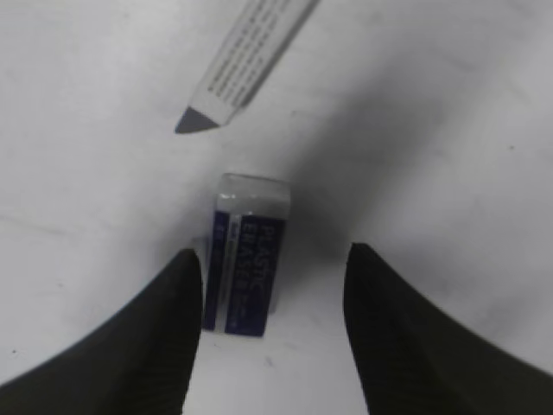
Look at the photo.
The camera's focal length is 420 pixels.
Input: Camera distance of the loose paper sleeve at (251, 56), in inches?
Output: around 3.6 inches
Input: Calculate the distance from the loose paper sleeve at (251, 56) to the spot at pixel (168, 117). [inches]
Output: around 1.3 inches
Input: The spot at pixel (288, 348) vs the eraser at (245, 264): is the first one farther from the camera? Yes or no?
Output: yes
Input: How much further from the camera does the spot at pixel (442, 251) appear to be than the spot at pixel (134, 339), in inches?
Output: around 2.1 inches
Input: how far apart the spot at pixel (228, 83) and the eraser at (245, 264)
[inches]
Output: around 2.1 inches
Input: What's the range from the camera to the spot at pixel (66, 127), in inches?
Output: around 4.5 inches
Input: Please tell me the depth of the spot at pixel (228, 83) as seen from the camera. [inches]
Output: around 3.7 inches
